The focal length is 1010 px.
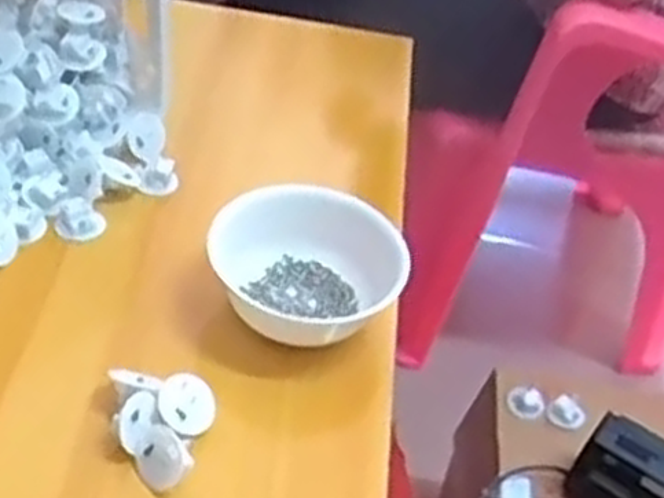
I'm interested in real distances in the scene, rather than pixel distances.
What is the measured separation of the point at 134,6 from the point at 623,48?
0.482 m

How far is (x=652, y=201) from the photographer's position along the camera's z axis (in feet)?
3.786

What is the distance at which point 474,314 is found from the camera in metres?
1.405

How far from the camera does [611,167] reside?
111.0 centimetres

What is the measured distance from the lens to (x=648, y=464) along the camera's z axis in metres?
0.836

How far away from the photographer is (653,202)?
1.155 m

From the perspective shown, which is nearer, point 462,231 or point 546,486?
point 546,486

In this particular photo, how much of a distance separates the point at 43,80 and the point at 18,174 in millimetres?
64

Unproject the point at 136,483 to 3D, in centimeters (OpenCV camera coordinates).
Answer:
(-10.1, 12.1, 51.0)

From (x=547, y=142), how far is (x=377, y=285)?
1.635 feet

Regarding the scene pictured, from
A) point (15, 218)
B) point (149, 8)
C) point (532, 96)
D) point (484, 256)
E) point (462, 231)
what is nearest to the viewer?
point (15, 218)

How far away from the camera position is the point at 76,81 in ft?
2.264

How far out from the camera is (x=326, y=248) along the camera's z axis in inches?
24.78

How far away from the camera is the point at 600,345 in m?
1.512

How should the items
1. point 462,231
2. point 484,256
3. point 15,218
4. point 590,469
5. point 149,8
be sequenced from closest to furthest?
point 15,218 < point 149,8 < point 590,469 < point 462,231 < point 484,256

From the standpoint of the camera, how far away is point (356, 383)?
59.1 cm

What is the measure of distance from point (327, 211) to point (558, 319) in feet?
3.075

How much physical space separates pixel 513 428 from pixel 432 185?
31.5cm

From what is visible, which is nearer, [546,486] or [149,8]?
[149,8]

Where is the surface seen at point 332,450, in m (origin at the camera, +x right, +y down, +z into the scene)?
(0.000, 0.117, 0.588)

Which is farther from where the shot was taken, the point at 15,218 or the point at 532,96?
the point at 532,96

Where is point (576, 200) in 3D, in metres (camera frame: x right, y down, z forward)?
(0.358, -0.071, 1.556)

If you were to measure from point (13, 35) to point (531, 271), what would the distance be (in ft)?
3.289
